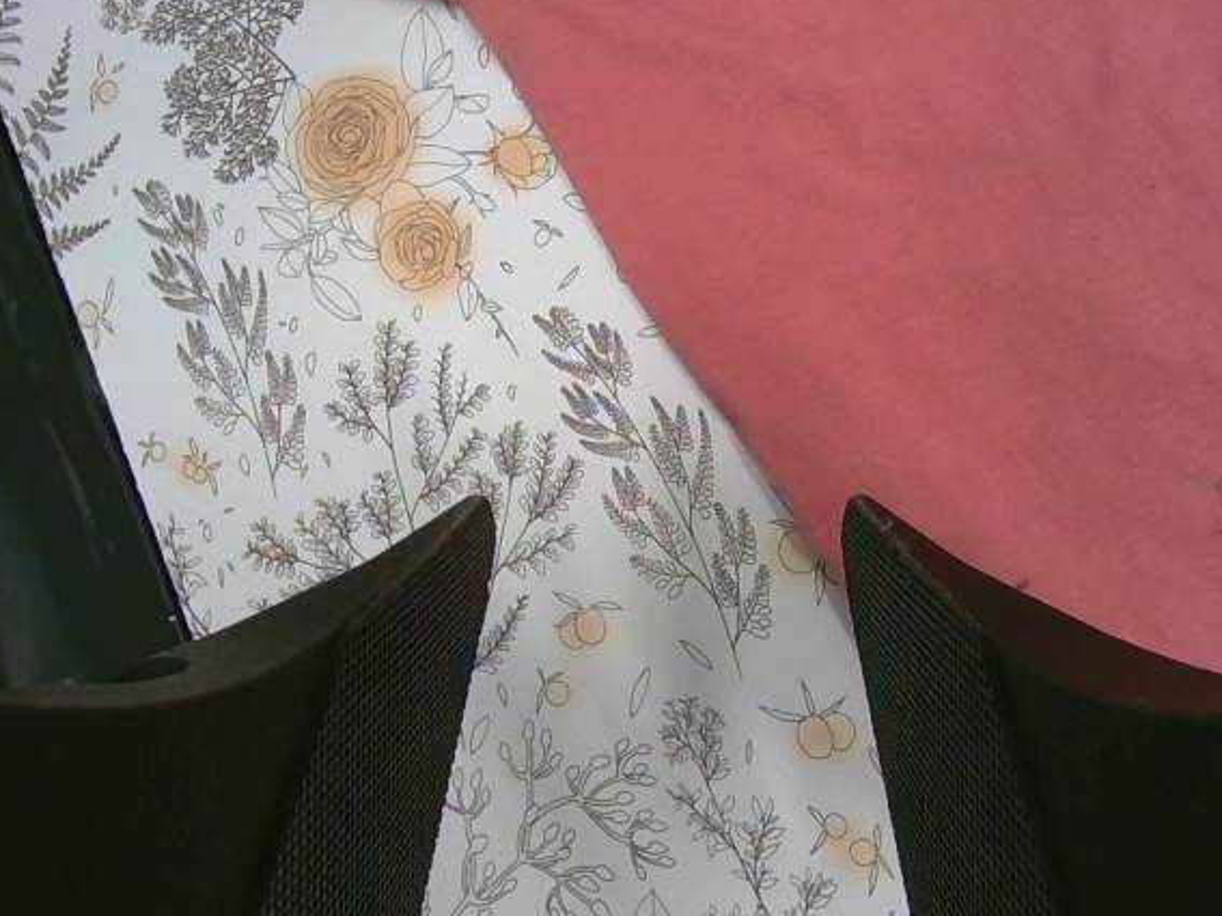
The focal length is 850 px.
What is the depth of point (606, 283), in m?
0.237
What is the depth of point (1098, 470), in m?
0.208
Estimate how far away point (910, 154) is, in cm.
22.2
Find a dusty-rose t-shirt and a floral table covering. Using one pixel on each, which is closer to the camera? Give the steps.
Dusty-rose t-shirt: at (970, 173), depth: about 21.9 cm
Floral table covering: at (358, 313), depth: about 25.0 cm
Compare the depths: 21.9 < 25.0
Answer: dusty-rose t-shirt
